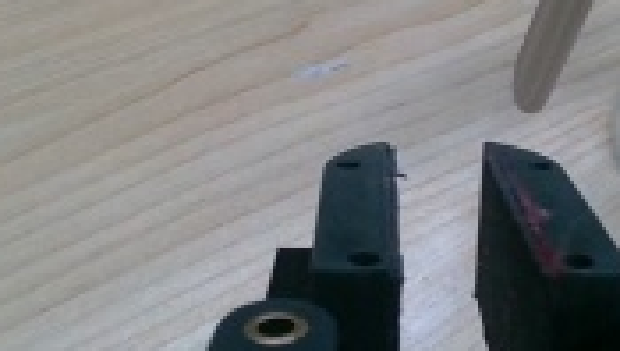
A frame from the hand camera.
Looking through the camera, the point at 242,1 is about 23.6 cm away.
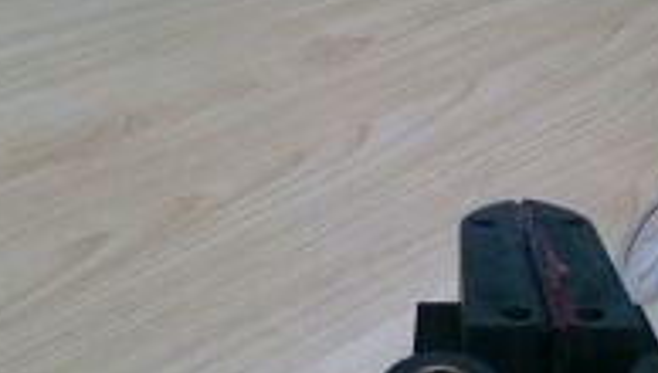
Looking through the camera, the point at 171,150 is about 31.8 cm away.
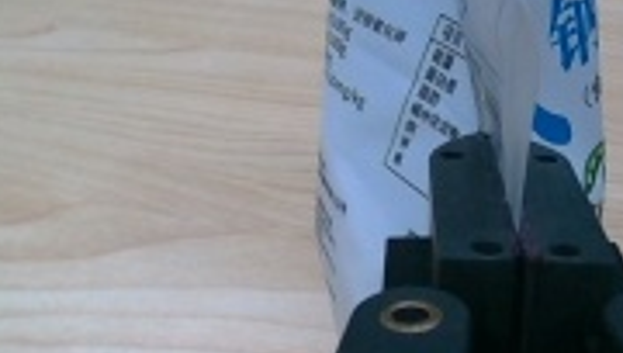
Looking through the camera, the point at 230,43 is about 32.3 cm away.
